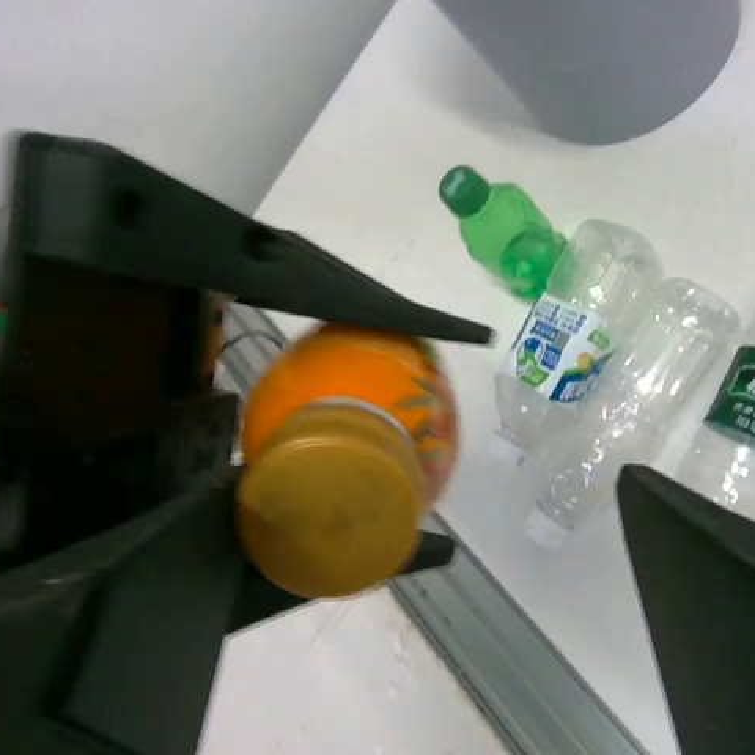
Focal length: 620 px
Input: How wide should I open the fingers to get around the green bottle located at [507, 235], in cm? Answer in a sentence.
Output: Edge to edge, the green bottle located at [507, 235] spans 5.9 centimetres.
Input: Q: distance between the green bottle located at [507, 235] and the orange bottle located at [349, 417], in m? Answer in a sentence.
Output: The vector from the green bottle located at [507, 235] to the orange bottle located at [349, 417] has a length of 0.345 metres.
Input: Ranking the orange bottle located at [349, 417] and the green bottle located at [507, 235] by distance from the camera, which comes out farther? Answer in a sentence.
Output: Of the pair the orange bottle located at [349, 417] and the green bottle located at [507, 235], the one farther out is the green bottle.
